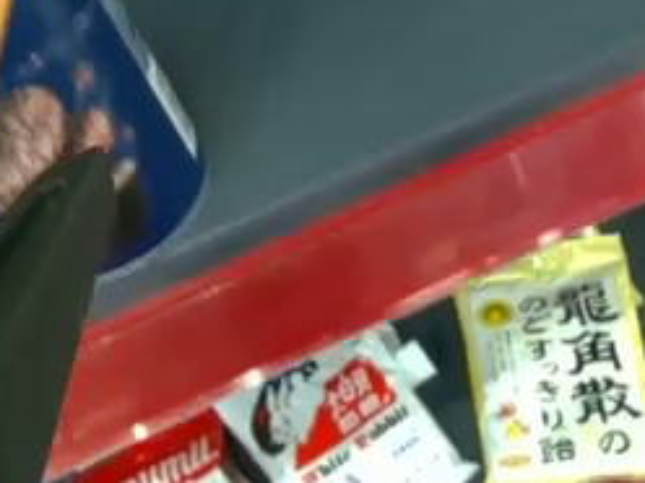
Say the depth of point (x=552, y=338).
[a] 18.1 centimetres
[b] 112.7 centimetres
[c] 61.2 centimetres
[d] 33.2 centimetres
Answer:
c
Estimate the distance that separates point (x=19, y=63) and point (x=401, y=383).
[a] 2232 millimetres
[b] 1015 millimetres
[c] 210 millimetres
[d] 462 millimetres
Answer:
d
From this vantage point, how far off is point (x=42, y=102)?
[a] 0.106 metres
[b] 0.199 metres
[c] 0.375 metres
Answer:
b
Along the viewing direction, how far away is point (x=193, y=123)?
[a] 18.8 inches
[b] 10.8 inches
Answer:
b
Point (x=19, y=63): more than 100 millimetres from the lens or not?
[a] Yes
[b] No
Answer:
a
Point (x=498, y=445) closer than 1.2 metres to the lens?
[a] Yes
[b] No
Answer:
a
